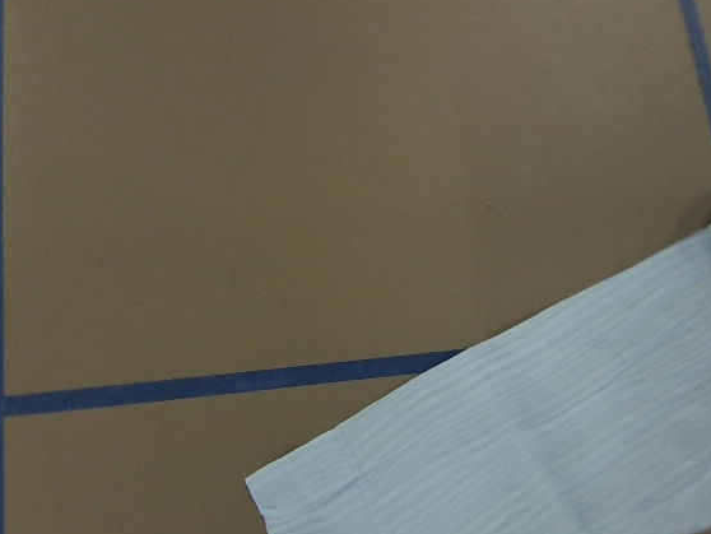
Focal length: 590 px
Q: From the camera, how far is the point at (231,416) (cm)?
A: The camera is 29.3 centimetres from the point at (231,416).
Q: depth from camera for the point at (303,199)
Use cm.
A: 31.5 centimetres.
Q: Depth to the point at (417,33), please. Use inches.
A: The point at (417,33) sits about 13.2 inches away.
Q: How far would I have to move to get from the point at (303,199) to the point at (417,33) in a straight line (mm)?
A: Looks like 118 millimetres.
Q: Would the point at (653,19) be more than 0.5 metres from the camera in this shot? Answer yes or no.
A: No.
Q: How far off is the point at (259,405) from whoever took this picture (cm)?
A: The depth is 29.5 centimetres.
